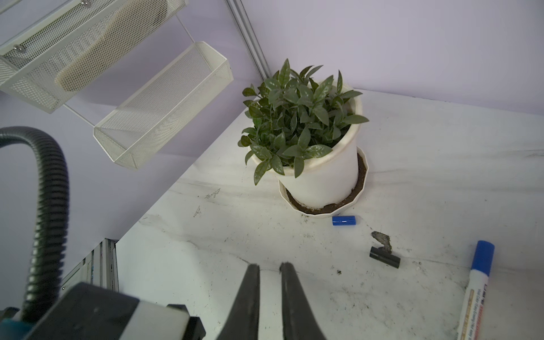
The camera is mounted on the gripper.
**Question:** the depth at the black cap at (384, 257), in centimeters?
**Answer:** 25.0 centimeters.

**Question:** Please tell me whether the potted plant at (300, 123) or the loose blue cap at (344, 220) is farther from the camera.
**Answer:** The loose blue cap.

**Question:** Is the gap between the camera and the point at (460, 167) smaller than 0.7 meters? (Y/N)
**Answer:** Y.

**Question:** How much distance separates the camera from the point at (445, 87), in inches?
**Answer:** 13.1 inches.

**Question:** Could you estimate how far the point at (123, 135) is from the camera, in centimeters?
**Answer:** 47.9 centimeters.

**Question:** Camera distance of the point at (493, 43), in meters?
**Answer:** 0.257 meters.

